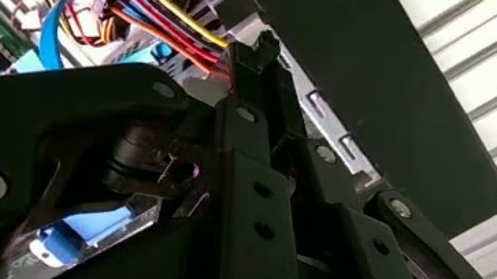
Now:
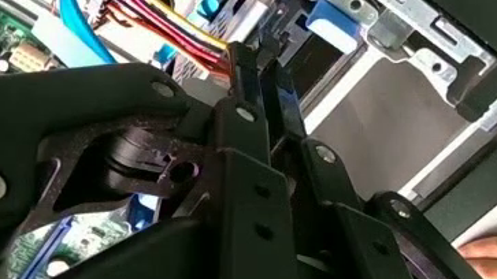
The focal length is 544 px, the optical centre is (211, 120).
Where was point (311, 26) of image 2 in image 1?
hidden
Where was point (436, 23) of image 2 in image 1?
[343, 139]
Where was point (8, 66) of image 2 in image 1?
out of view
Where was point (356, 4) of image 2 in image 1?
hidden
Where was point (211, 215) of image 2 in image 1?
on the gripper
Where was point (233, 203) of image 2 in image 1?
on the gripper
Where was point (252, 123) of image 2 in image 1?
on the gripper
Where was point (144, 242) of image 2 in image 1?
on the gripper
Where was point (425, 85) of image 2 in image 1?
hidden
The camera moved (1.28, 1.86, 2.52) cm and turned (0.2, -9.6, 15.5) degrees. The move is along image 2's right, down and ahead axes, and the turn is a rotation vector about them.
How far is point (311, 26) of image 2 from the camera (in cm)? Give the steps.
Match in image 1: hidden, so can't triangulate
Depth ≈ 16.6 cm
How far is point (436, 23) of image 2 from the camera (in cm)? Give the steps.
Match in image 1: (343, 139)
Lens distortion: small
Without the rotation = (343, 139) rotated by (-0.2, 9.6, -15.5) degrees = (444, 91)
Shift in y = 91 - 23 = 68 px
Pixels from centre = 91 - 120 = -29 px
Depth = (focal length * move down - pixels from centre * move ahead) / shift = (544 * 1.86 - (-29) * 2.52) / 68 = (1011.84 - (-73.08)) / 68 = 1084.92 / 68 = 16.0 cm
